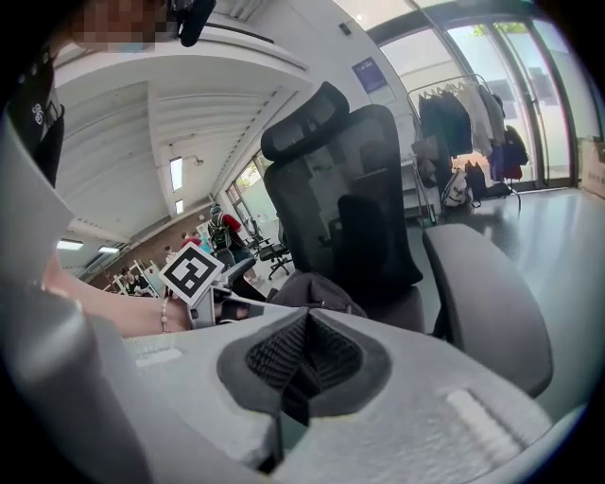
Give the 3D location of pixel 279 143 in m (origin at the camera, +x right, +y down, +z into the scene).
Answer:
(-0.099, -0.362, 0.494)

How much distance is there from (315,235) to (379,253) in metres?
0.237

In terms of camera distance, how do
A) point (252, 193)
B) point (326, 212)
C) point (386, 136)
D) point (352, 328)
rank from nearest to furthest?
point (352, 328) < point (386, 136) < point (326, 212) < point (252, 193)

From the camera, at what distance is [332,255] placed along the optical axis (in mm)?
520

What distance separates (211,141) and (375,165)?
322.3cm

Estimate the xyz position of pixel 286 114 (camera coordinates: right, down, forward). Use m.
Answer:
(-0.309, -2.081, 2.001)

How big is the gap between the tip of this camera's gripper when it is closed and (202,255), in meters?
0.124

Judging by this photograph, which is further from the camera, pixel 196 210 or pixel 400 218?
pixel 196 210

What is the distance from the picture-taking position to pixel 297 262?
627 mm

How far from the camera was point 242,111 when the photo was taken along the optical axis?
187.4 centimetres

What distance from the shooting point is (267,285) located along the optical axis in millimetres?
2458

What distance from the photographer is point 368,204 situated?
1.281ft

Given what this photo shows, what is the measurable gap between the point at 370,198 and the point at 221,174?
15.550ft

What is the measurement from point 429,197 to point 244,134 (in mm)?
3601

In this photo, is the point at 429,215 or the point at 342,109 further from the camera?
the point at 429,215

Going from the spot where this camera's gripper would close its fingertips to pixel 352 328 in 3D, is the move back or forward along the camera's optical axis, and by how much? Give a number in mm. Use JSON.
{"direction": "back", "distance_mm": 34}

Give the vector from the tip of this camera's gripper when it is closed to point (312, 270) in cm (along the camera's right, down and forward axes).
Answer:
(3.9, 9.3, 49.2)

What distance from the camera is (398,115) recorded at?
1.223 meters

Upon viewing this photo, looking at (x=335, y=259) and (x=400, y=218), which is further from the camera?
(x=335, y=259)

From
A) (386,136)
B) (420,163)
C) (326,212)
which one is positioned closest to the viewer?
(386,136)

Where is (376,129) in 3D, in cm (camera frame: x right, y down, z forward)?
(19.5, -29.1, 31.3)

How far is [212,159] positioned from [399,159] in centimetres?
390.7

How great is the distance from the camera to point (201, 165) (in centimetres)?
278.5

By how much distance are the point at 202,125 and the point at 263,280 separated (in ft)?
9.696

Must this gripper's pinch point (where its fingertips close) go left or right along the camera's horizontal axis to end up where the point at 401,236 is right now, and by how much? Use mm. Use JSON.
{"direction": "right", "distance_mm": 276}

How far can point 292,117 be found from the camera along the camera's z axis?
456mm

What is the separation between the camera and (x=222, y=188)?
428.5cm
